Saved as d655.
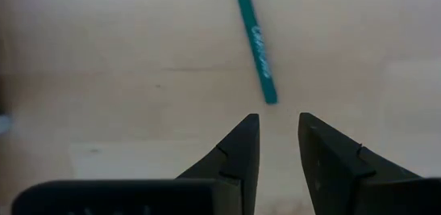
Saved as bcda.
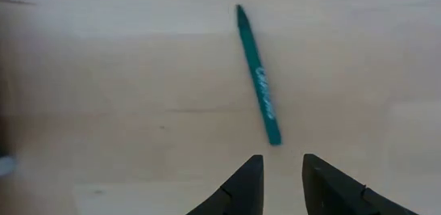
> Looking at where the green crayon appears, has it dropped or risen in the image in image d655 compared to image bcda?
risen
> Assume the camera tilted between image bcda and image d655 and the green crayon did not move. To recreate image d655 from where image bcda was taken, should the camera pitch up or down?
down
